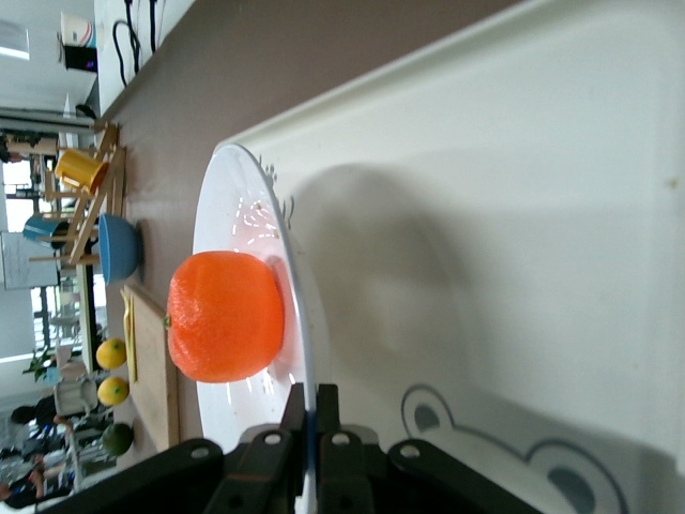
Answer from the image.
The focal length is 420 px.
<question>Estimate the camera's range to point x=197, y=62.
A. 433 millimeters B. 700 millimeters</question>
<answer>A</answer>
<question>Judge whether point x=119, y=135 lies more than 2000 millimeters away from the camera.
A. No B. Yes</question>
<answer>A</answer>
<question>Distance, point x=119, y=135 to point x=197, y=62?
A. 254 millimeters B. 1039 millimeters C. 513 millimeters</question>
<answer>C</answer>
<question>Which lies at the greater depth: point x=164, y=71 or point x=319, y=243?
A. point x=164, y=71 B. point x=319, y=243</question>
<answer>A</answer>
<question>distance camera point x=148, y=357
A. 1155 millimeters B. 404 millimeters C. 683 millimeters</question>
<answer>C</answer>
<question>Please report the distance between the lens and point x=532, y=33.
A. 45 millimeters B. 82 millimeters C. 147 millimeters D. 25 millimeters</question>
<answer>C</answer>
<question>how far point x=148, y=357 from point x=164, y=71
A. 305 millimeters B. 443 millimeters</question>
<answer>B</answer>
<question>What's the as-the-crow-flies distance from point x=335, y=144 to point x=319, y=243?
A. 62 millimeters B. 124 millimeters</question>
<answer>A</answer>
